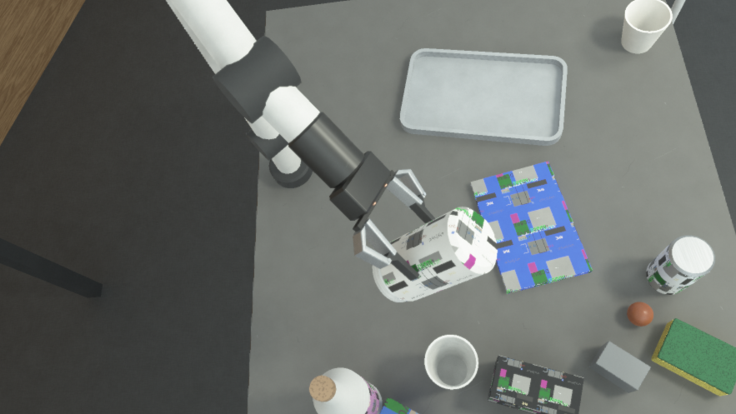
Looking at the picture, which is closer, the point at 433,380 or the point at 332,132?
the point at 332,132

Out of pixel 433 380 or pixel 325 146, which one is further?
pixel 433 380

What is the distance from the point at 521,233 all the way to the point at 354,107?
1.422 ft

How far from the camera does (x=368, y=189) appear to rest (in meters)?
0.64

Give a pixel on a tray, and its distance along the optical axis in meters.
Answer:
(485,96), 1.161 meters

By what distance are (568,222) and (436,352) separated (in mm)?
340

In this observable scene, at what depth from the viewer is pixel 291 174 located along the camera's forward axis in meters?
1.12

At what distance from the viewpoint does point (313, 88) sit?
4.044 ft

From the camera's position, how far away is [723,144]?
6.513ft

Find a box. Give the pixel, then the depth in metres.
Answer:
[535,389], 0.871 metres

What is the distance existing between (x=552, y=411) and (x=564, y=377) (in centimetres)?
5.4

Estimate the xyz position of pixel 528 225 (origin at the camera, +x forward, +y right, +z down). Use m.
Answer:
(1.034, 0.290, 0.033)

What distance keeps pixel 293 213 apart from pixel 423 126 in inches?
12.32

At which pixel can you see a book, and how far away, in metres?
(530, 227), 1.032 metres

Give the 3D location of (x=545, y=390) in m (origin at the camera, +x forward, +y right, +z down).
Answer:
(0.868, 0.270, 0.279)

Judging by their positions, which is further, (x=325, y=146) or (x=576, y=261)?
(x=576, y=261)

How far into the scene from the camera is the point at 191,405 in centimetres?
190.8

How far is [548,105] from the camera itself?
3.713ft

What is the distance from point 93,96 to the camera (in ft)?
8.13

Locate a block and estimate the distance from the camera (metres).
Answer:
[619, 367], 0.885 metres

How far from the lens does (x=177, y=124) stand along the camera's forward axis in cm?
235.5
